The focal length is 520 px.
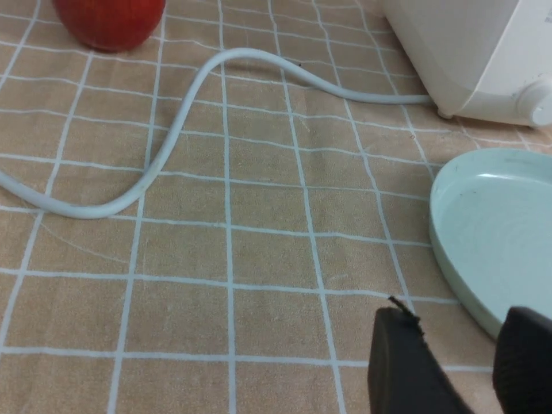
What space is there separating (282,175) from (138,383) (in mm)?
160

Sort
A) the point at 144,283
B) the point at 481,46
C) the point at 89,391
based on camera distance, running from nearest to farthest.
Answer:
1. the point at 89,391
2. the point at 144,283
3. the point at 481,46

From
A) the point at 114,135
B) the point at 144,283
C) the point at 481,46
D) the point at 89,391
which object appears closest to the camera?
the point at 89,391

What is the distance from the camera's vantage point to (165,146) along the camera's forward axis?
307mm

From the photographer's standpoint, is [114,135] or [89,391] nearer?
[89,391]

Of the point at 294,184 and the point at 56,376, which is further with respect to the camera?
the point at 294,184

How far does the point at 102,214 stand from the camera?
0.850ft

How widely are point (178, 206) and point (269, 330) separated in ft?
0.285

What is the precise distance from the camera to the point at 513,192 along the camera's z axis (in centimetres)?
36.3

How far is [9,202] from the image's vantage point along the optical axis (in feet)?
0.827

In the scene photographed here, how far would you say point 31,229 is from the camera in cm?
24.5

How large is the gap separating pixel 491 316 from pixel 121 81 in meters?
0.265

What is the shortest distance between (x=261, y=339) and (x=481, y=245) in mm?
155

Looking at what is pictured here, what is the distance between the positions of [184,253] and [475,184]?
0.687 ft

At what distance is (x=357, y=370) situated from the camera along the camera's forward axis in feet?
0.787

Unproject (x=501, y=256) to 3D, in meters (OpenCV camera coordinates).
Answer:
(0.134, 0.029, 0.315)

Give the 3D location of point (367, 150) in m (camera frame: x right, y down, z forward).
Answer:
(0.062, -0.039, 0.356)

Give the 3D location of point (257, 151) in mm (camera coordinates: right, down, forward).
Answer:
(-12, -36, 336)

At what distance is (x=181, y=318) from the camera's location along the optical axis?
0.234 meters

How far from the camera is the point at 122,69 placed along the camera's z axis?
14.03 inches

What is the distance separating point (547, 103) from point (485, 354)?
210 millimetres

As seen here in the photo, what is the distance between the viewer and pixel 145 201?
0.911 feet

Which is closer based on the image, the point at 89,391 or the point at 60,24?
the point at 89,391
